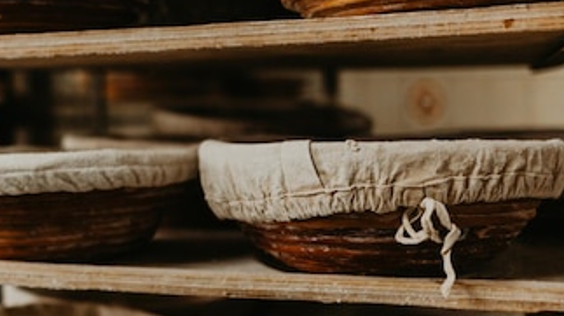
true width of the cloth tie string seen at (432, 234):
0.03 m
